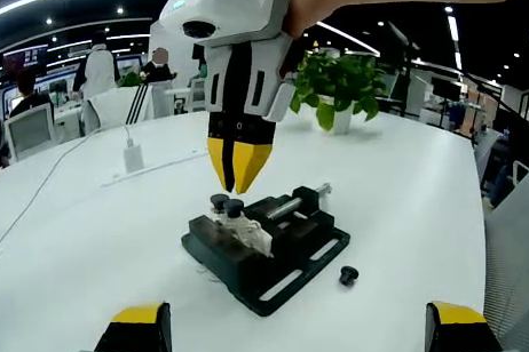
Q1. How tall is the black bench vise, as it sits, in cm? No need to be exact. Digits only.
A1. 4

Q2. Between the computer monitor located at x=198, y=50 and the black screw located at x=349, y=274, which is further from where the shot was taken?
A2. computer monitor

